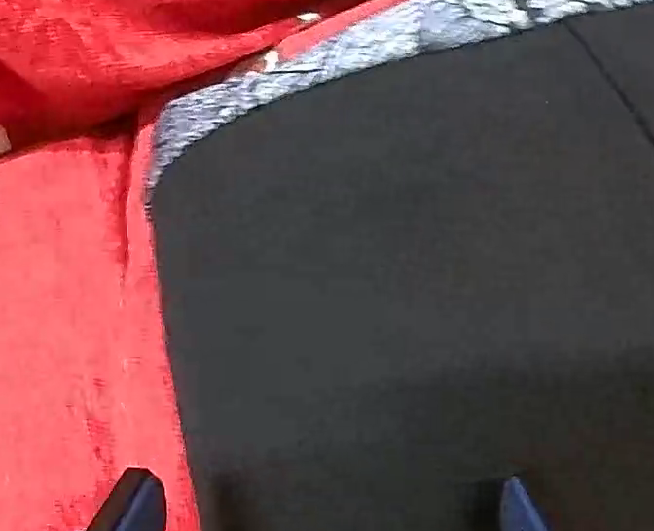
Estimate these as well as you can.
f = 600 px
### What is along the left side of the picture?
It is a piece of red, soft-looking fabric.

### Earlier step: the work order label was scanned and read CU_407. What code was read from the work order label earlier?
The work order label read CU_407.

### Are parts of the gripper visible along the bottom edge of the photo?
Yes, two tips are visible.

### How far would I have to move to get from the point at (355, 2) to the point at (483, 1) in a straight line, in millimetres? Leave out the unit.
128

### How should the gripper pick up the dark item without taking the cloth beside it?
Pinch only the dark item's edge.

